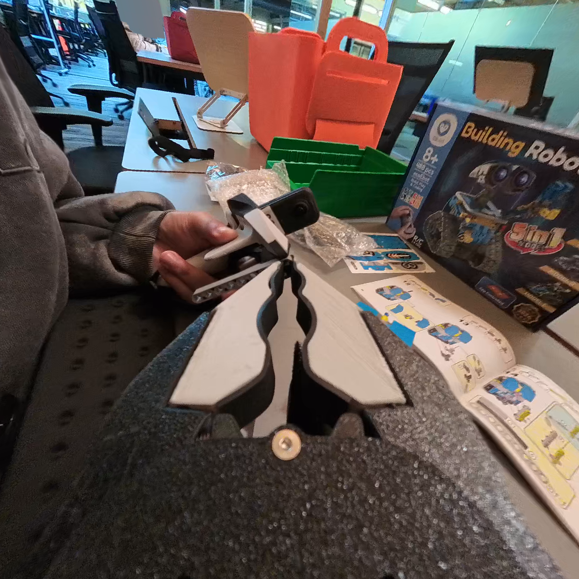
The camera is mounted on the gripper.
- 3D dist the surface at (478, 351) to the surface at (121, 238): 0.423m.
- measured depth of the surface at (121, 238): 0.258m.
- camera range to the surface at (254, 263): 0.222m.
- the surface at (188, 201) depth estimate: 0.476m.
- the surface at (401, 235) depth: 0.520m.
